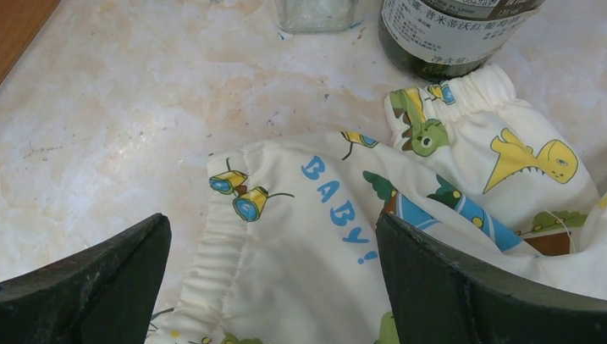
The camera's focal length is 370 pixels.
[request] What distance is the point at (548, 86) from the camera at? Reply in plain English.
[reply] That's 0.24 meters.
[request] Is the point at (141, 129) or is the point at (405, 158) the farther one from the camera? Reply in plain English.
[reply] The more distant is the point at (141, 129).
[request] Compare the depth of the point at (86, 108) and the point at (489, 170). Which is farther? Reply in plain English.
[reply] It's the point at (86, 108).
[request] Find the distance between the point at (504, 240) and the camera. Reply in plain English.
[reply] 0.19 meters from the camera.
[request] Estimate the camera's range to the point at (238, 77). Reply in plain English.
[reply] Around 0.25 meters.
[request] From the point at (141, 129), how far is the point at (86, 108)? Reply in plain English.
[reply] My estimate is 0.05 meters.
